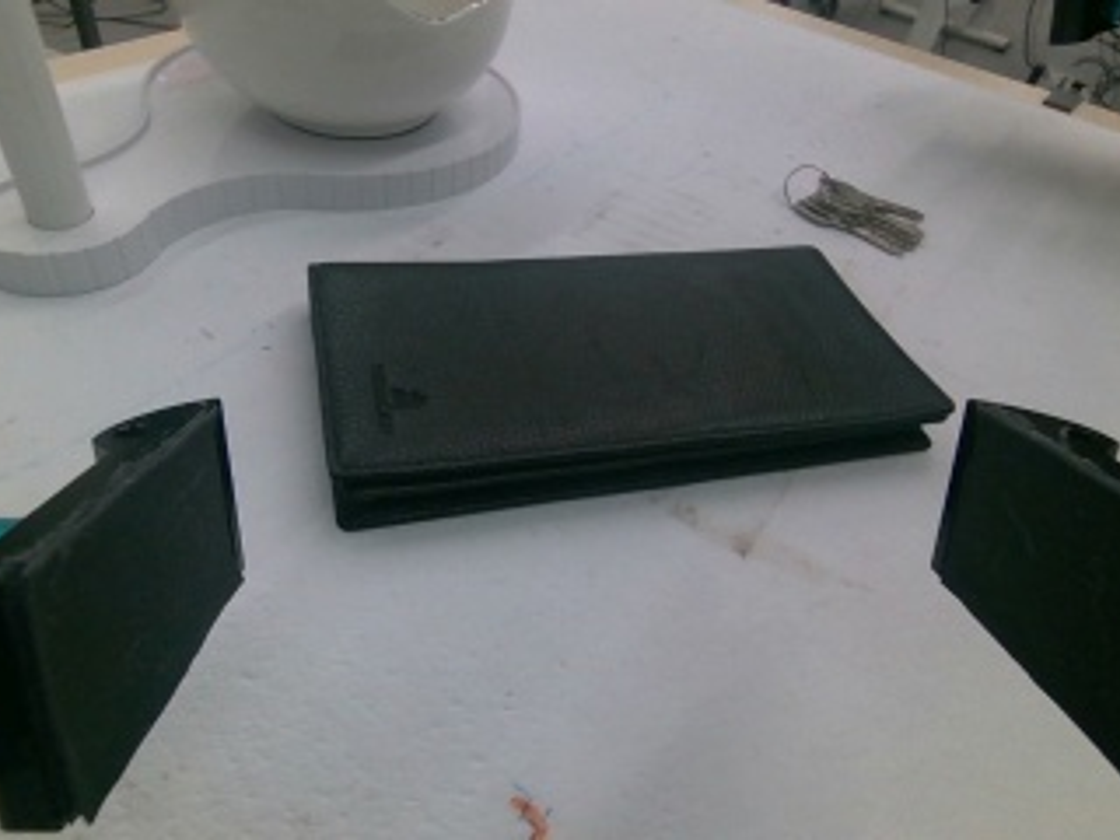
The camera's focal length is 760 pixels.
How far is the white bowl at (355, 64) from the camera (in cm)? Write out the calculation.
Real size ≈ 10.4 cm
Opposite edges: (215, 68), (484, 68)
Apparent size = 484 - 215 = 269 px
Depth = focal length × real size / apparent size = 760 × 10.4 / 269 = 29.4 cm
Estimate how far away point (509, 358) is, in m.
0.222
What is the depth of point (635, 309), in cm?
24.6
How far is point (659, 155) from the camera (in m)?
0.373
